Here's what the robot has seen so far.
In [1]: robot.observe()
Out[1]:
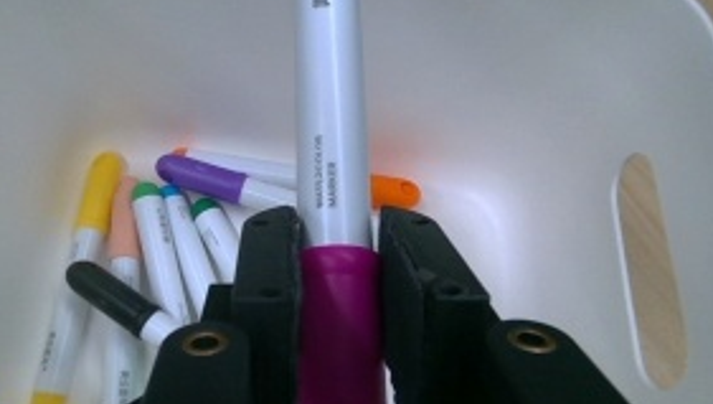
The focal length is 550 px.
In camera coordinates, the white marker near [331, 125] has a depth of 11.9 cm.
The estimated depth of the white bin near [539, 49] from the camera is 22.5 cm.
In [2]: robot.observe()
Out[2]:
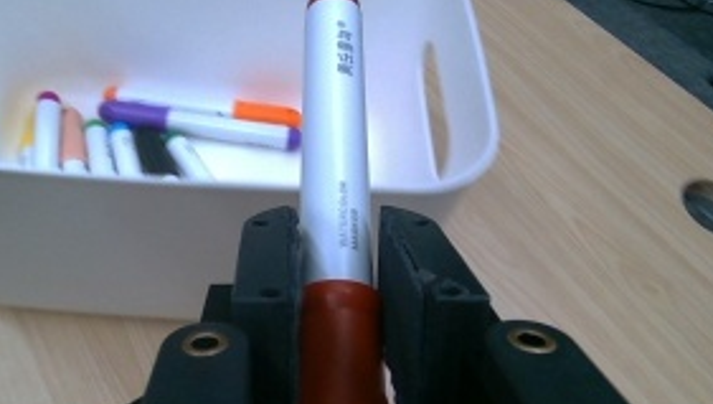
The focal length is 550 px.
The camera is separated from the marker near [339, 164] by 12.1 cm.
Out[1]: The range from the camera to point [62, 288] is 25.1 cm.
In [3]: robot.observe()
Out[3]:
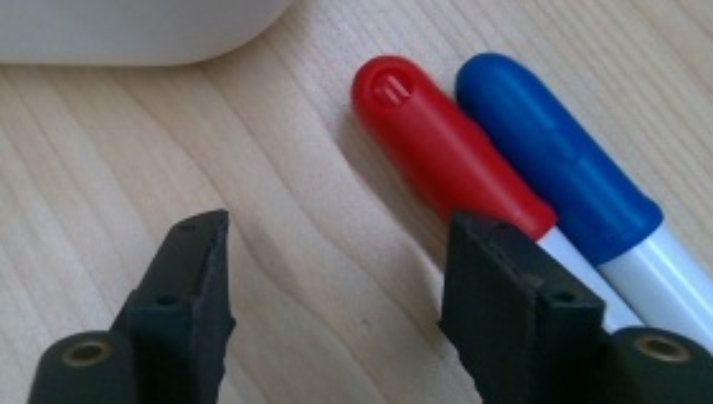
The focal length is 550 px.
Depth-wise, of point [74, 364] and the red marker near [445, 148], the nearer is point [74, 364].
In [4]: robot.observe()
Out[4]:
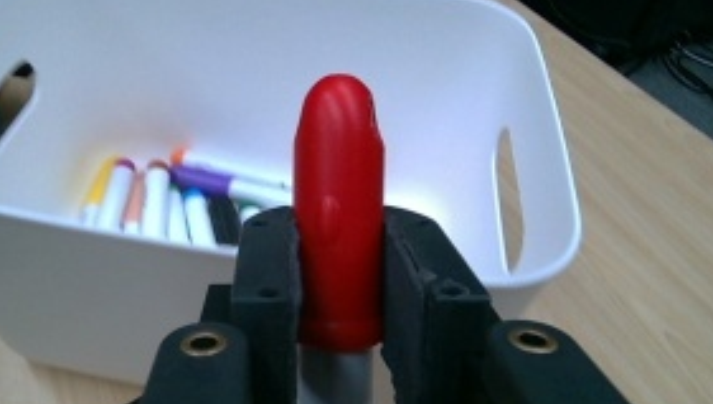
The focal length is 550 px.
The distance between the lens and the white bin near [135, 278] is 18.4 cm.
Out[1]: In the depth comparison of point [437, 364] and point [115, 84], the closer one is point [437, 364].
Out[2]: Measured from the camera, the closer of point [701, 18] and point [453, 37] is point [453, 37].
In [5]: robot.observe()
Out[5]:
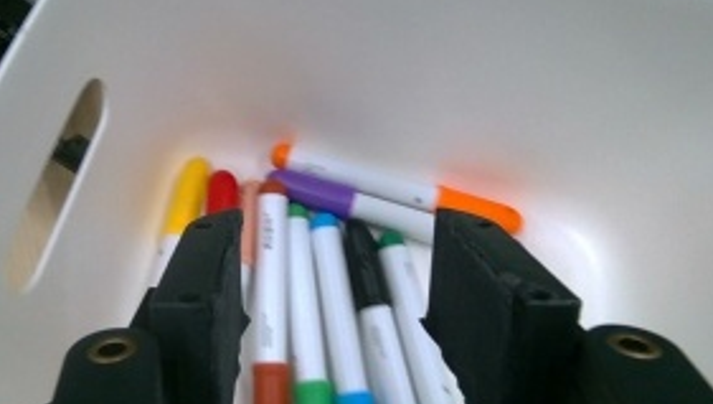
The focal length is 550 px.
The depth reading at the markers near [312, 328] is 25.5 cm.
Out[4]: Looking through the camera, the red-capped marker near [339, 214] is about 9.3 cm away.
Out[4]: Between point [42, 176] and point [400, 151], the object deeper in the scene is point [400, 151].
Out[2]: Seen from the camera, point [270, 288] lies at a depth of 7.3 cm.
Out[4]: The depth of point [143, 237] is 16.4 cm.
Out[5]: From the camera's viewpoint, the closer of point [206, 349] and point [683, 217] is point [206, 349].
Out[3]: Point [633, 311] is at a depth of 11.4 cm.
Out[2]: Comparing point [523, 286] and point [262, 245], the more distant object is point [523, 286].
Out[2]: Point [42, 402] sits 26.0 cm from the camera.
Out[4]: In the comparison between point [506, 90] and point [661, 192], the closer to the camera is point [506, 90].
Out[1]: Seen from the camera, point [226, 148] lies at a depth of 29.9 cm.
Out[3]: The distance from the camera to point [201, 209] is 11.3 cm.
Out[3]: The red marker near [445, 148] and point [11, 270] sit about 9.1 cm from each other.
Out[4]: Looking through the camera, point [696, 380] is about 33.2 cm away.
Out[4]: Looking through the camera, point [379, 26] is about 30.3 cm away.
